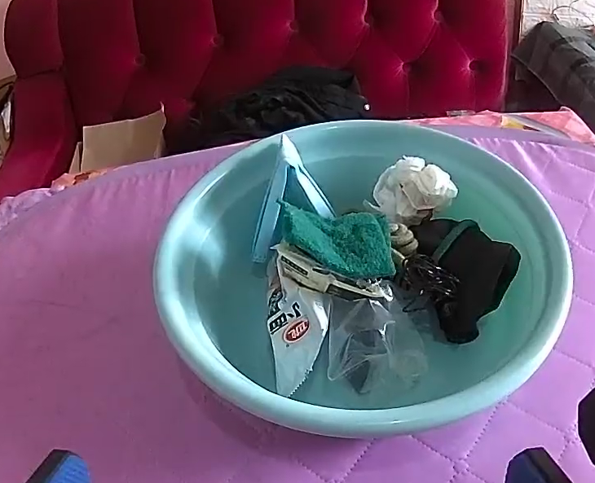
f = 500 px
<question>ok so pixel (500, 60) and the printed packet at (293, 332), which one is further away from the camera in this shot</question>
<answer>Pixel (500, 60)</answer>
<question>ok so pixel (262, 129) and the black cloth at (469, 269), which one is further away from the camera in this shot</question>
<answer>Pixel (262, 129)</answer>
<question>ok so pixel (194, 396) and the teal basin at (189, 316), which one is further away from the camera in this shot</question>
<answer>Pixel (194, 396)</answer>
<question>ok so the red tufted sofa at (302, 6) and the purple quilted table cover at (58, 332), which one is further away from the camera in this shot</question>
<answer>The red tufted sofa</answer>
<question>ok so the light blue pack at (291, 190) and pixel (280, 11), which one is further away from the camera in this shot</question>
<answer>Pixel (280, 11)</answer>
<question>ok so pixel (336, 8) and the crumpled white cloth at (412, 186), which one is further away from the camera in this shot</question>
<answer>Pixel (336, 8)</answer>
